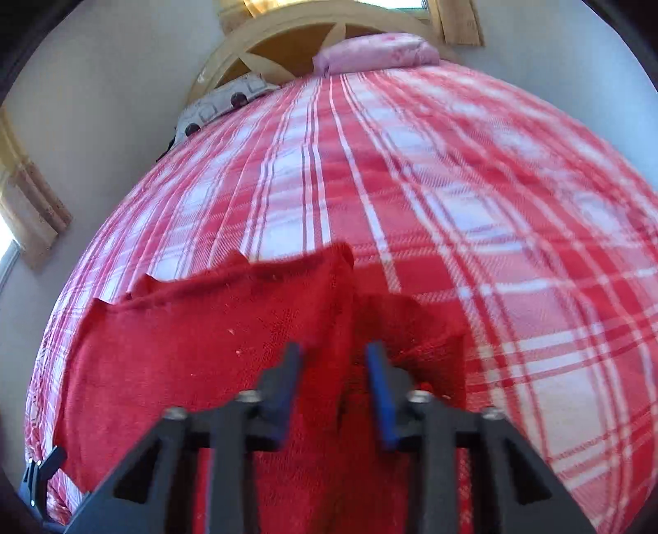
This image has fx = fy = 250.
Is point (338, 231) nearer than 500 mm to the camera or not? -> yes
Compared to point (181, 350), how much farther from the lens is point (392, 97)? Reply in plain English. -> 276 mm.
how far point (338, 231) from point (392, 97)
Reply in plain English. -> It comes to 438 mm.
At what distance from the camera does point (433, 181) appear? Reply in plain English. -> 213 mm or so.
